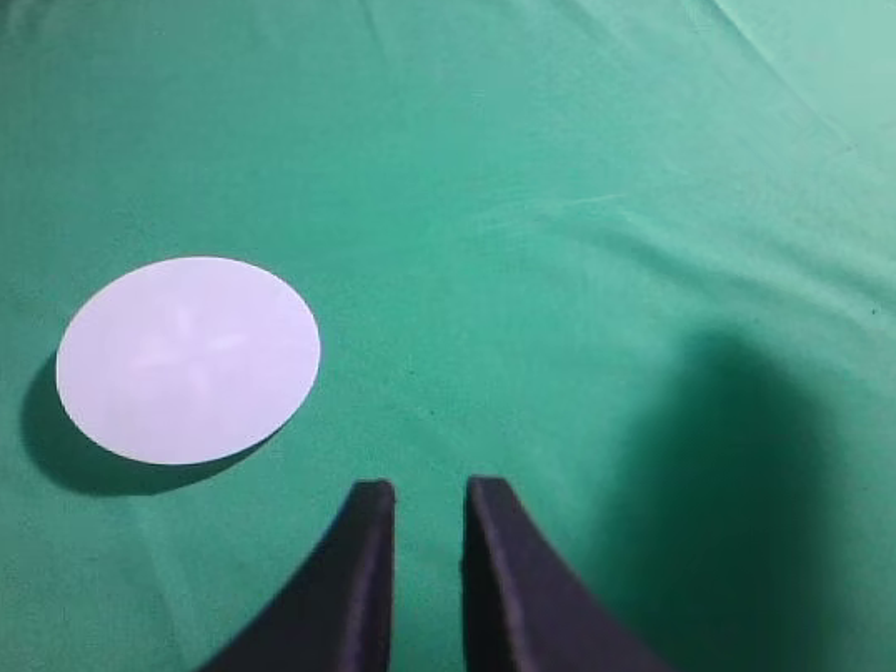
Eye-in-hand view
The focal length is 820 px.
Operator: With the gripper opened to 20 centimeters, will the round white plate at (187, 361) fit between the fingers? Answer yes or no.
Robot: Yes
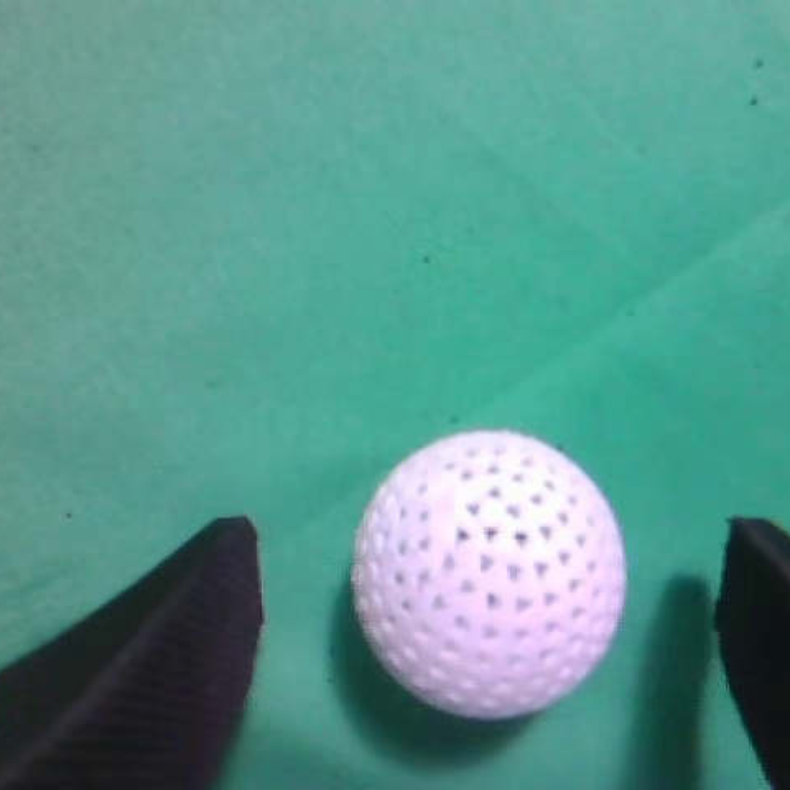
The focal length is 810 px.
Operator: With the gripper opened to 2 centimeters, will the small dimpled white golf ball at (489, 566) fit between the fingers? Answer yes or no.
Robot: No
